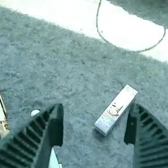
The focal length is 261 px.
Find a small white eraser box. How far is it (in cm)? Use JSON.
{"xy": [115, 109], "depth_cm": 27.8}
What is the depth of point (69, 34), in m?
0.35
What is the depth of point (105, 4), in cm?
37.6
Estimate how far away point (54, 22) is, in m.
0.36
